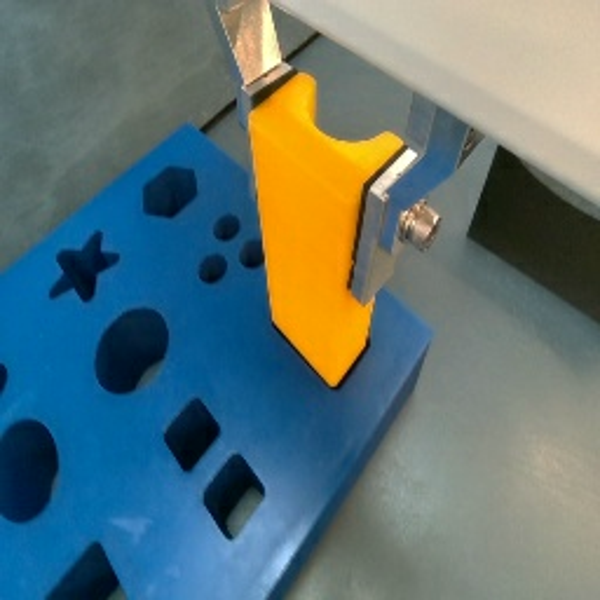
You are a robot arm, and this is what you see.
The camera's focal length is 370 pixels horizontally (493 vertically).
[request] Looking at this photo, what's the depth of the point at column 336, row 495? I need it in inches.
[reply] Roughly 6.9 in.
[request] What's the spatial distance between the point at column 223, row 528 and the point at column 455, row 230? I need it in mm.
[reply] Roughly 236 mm.
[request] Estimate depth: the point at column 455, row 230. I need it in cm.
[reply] Roughly 29.3 cm.
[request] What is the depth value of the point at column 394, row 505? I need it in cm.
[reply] Roughly 20.9 cm.
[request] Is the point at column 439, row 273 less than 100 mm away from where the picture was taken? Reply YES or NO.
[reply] NO.
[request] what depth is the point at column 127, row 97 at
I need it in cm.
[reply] Roughly 32.8 cm.
